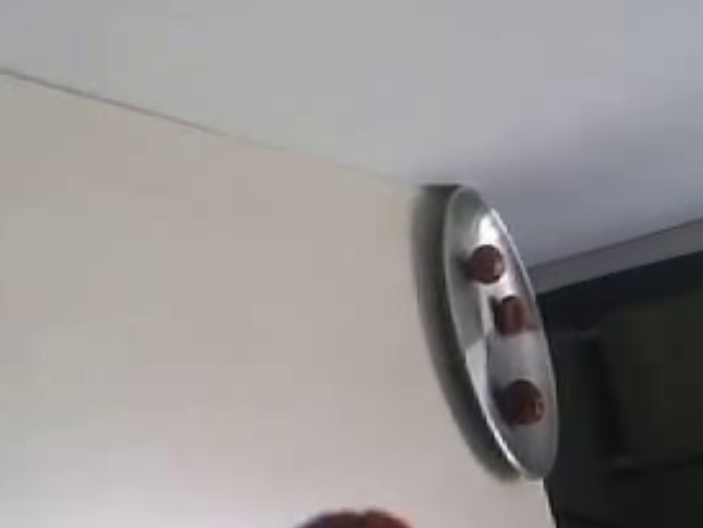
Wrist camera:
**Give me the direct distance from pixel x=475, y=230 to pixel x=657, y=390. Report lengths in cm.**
270.9

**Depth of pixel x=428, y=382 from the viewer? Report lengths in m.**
0.736

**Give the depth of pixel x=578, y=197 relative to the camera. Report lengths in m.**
1.046

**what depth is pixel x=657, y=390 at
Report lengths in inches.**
135.5

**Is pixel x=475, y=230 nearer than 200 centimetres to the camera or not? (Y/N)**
Y

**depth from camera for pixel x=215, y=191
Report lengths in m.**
0.555

